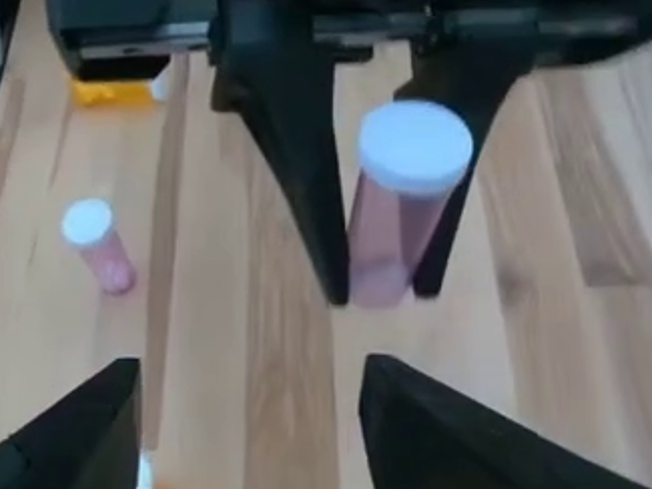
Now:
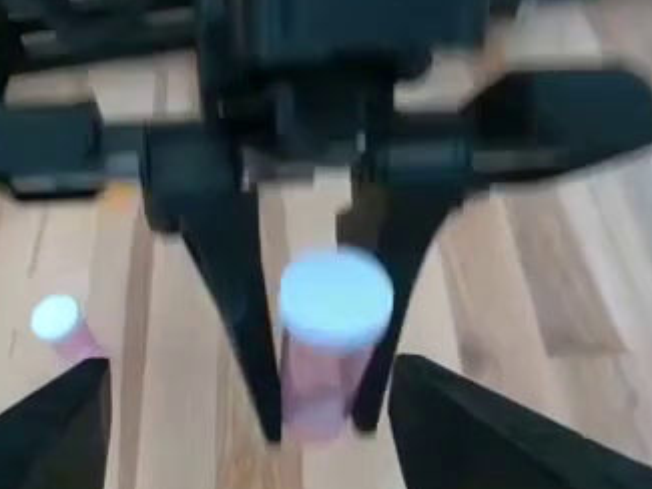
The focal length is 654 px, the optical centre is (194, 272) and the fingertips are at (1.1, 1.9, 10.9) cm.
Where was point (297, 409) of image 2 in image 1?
[364, 272]
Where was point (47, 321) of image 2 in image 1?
[78, 225]
